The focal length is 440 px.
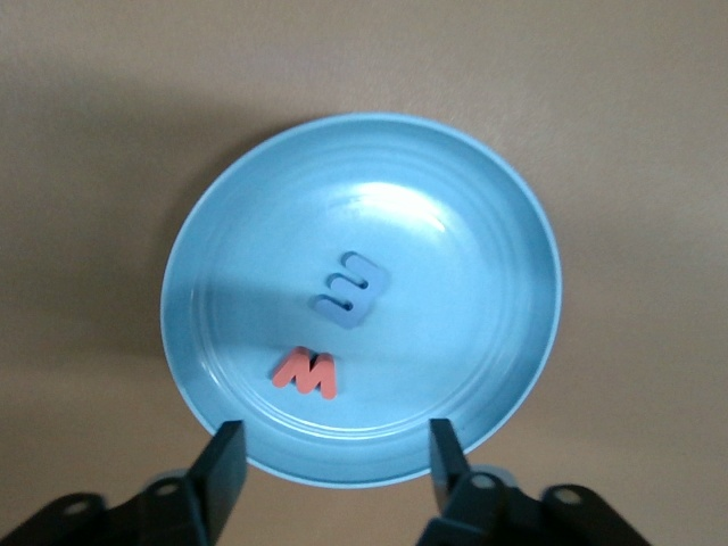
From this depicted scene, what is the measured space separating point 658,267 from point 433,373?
0.479 feet

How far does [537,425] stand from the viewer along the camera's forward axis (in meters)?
0.280

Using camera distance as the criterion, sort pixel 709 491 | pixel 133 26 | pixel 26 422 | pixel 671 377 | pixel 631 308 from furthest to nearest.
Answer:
pixel 709 491 → pixel 671 377 → pixel 631 308 → pixel 26 422 → pixel 133 26

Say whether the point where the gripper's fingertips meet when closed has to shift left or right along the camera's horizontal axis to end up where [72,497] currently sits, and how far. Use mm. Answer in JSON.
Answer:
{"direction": "left", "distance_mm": 59}

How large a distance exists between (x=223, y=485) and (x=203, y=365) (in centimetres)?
9.8

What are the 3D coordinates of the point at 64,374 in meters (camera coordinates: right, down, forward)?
(-0.158, 0.052, 0.227)

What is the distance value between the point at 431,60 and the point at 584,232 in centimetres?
12.4

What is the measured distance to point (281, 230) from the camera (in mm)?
216

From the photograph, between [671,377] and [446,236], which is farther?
[671,377]

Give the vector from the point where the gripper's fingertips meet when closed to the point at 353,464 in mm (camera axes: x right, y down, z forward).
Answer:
(3, 48, 85)

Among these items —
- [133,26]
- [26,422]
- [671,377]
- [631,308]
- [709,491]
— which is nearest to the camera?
[133,26]

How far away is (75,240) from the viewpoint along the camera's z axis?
0.208m

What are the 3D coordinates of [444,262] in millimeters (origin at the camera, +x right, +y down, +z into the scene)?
(41, -7, 234)

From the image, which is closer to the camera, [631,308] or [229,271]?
[229,271]

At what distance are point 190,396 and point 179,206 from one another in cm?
9.2

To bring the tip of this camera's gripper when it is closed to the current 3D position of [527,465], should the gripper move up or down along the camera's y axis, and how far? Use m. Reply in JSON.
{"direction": "down", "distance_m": 0.066}

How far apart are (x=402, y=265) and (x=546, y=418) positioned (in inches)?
5.67

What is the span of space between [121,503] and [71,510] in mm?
191

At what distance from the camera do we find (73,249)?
0.209 m

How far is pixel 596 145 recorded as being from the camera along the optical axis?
229mm

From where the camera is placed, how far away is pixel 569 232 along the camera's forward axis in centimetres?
24.2

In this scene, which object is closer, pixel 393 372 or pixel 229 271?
pixel 229 271

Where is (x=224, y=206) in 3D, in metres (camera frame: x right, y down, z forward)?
(-0.063, -0.031, 0.197)

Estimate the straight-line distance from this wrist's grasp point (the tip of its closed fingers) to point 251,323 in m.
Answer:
0.087

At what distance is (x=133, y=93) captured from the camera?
0.634 ft

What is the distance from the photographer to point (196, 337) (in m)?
0.215

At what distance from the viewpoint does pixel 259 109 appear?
0.202 meters
